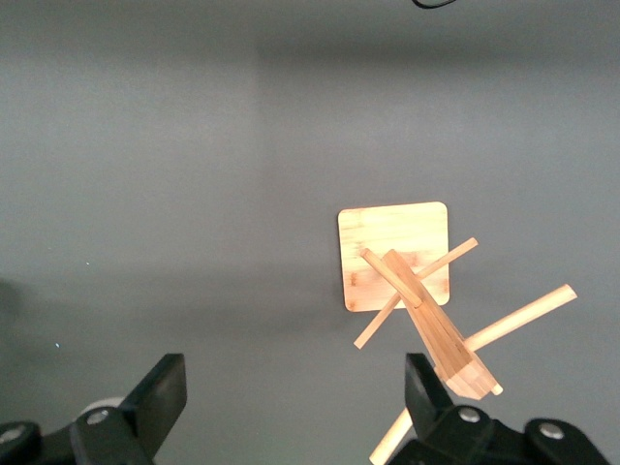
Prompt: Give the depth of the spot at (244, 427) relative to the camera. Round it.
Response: 25 in

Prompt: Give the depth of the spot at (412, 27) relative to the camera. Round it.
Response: 21 in

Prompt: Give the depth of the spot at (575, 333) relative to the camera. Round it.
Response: 23 in

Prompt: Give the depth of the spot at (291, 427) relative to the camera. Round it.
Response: 25 in

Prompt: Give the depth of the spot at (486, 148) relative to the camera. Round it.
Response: 22 in

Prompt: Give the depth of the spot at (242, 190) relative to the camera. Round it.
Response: 22 in

